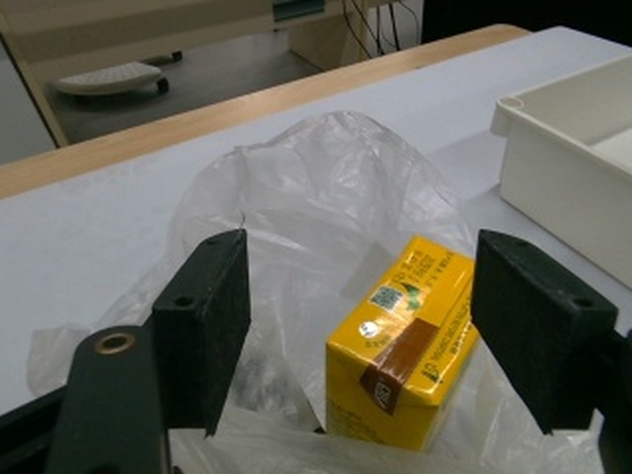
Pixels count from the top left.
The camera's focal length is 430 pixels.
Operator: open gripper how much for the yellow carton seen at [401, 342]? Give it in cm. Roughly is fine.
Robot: 4 centimeters
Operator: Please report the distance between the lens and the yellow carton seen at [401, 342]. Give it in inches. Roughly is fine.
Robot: 5 inches
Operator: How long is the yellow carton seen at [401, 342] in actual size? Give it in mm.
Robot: 79 millimeters
